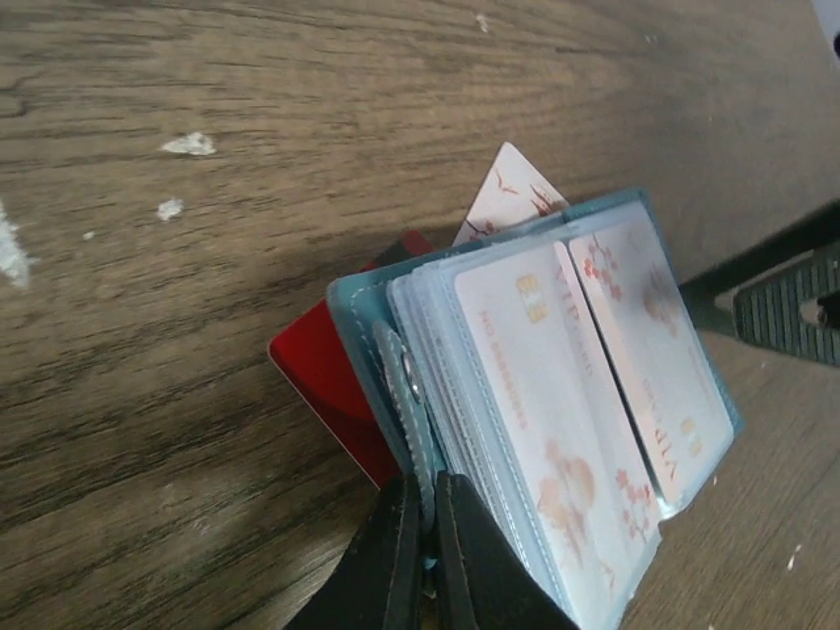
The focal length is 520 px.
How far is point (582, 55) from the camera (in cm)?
21.0
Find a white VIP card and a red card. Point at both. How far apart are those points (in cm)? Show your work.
White VIP card: at (663, 370), depth ≈ 16.7 cm
Red card: at (307, 351), depth ≈ 10.8 cm
Offset in the image plane ≈ 10.3 cm
Depth offset = 16.7 - 10.8 = 5.9 cm
Distance = sqrt(offset in the image plane^2 + depth offset^2) = sqrt(10.3^2 + 5.9^2) = 11.9 cm
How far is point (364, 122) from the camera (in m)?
0.14
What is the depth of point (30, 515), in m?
0.08
